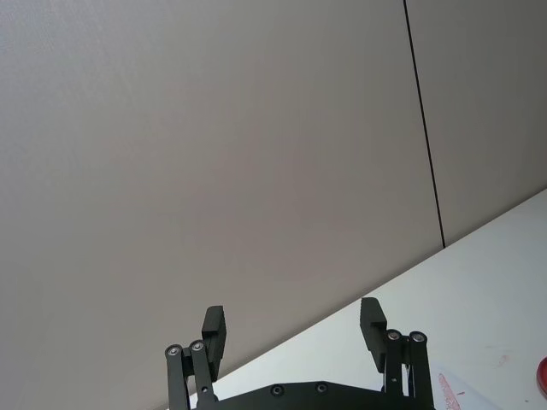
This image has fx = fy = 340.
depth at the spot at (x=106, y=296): 36.0 cm
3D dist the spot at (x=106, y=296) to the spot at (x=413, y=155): 46.4 cm
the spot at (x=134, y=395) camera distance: 39.1 cm
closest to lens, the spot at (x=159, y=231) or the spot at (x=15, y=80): the spot at (x=15, y=80)
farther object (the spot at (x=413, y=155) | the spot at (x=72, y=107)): the spot at (x=413, y=155)
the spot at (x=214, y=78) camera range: 37.1 cm
